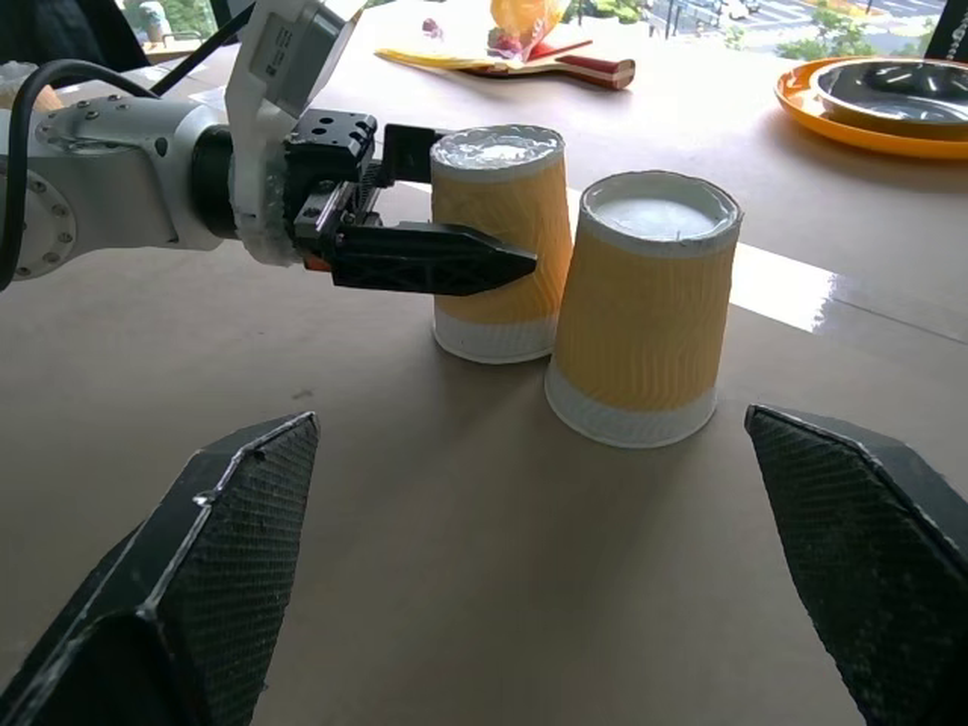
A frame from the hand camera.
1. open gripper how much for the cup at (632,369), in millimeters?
59
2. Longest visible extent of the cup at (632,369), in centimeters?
10.1
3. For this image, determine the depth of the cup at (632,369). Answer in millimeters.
222
